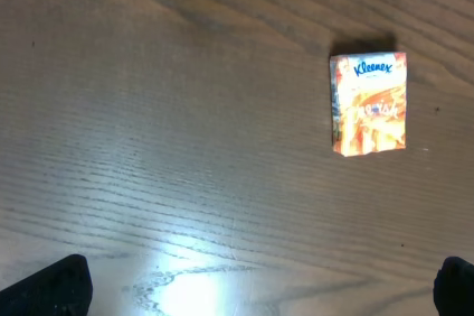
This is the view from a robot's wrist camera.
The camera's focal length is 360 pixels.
### Does reaching the orange packet mean moving the hand left or right?
right

### From this vantage point, how far off is the orange packet? Roughly is fine.
26 centimeters

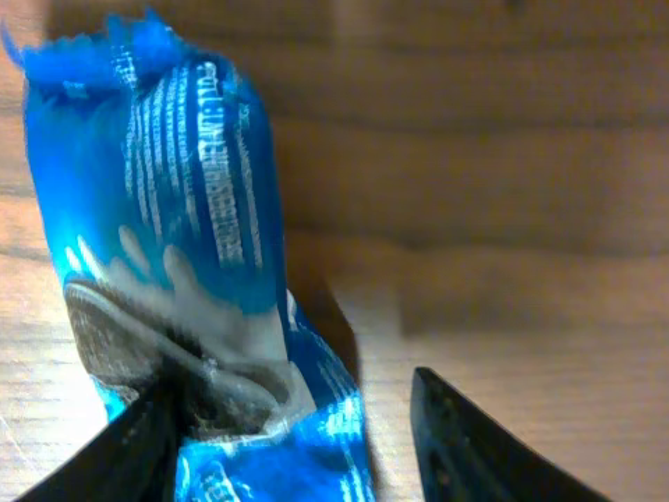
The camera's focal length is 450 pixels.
### Does reaching the blue packet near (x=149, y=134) mean moving the hand left or right?
left

### From this vantage point, how far off is the blue packet? Roughly is fine.
7 centimeters

